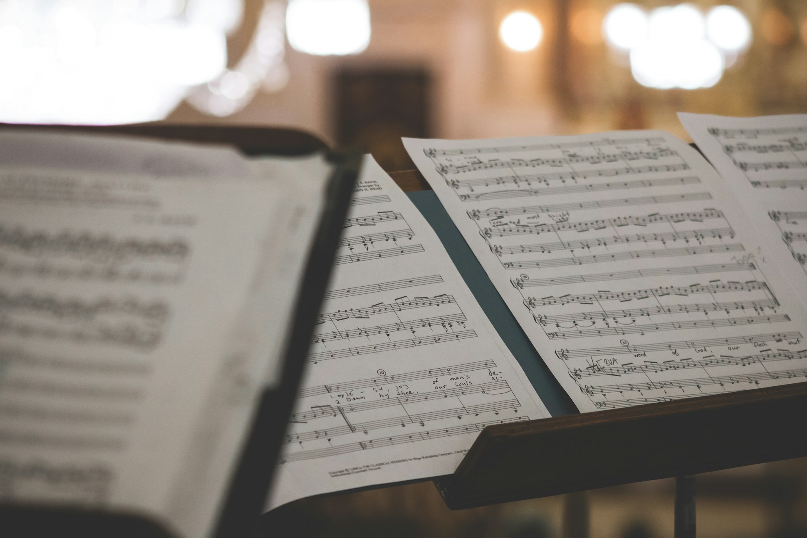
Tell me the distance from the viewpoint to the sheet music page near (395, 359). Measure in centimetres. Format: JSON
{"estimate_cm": 65.7}
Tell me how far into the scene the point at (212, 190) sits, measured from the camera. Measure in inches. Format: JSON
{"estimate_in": 23.0}
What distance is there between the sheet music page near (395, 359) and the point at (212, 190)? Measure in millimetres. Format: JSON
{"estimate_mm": 193}
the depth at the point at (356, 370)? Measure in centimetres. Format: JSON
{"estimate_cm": 65.4}
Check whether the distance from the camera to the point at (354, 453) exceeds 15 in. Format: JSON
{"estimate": true}
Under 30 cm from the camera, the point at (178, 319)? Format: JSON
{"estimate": false}
